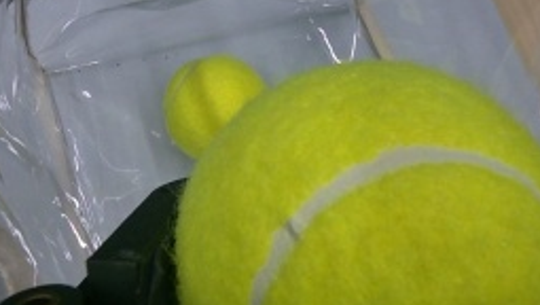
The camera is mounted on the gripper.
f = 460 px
distant one of the point at column 380, row 7, the held tennis ball @ column 380, row 244 = The point at column 380, row 7.
less depth (the point at column 115, row 170 vs the point at column 257, row 259) = The point at column 257, row 259.
the point at column 481, row 20 depth value = 0.373 m.
the point at column 176, row 98 depth value = 0.275 m.
